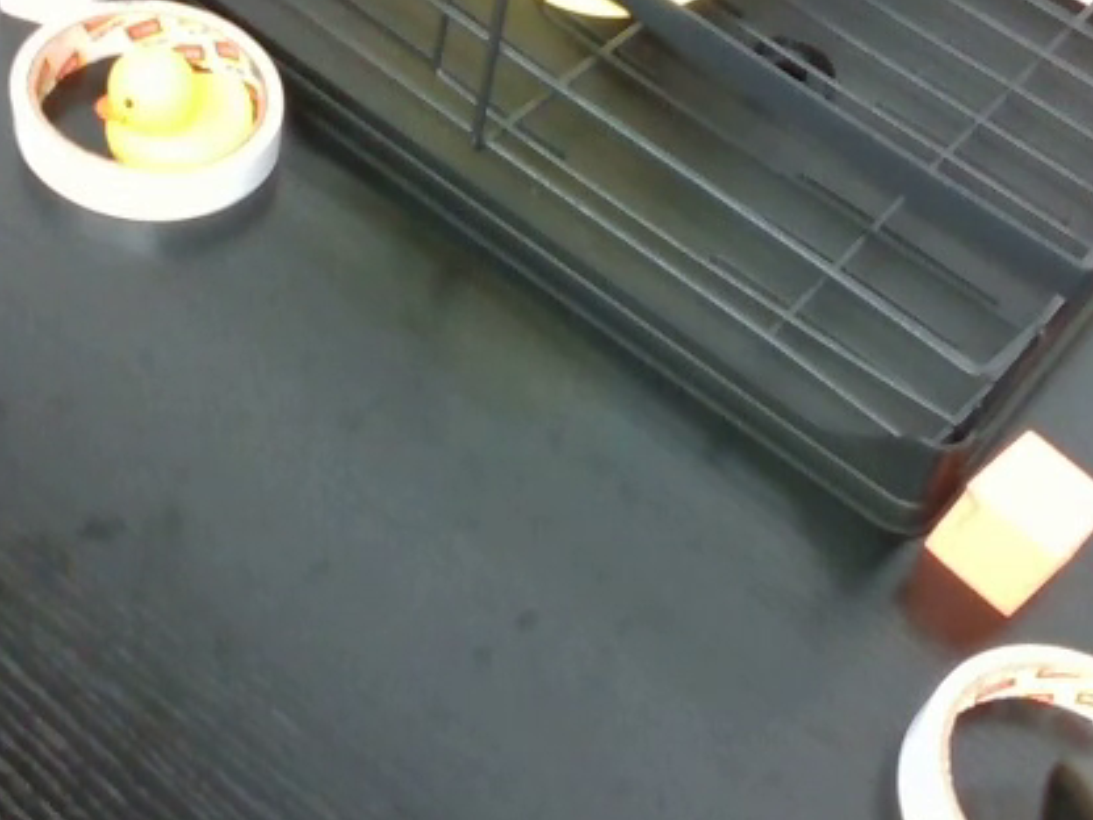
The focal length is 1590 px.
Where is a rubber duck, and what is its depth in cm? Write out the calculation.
Pixel: (169, 114)
Opposite edges: (108, 89), (237, 147)
Apparent size = sqrt((237 - 108)^2 + (147 - 89)^2) = 141 px
Real size: about 4.6 cm
Distance = focal length * real size / apparent size = 1590 * 4.6 / 141 = 51.9 cm
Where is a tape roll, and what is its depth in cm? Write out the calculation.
Pixel: (93, 180)
Opposite edges: (11, 111), (282, 111)
Apparent size = 282 - 11 = 271 px
Real size: about 9.1 cm
Distance = focal length * real size / apparent size = 1590 * 9.1 / 271 = 53.4 cm
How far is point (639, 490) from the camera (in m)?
0.523
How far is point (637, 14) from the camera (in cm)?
49.9
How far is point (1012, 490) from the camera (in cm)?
50.3
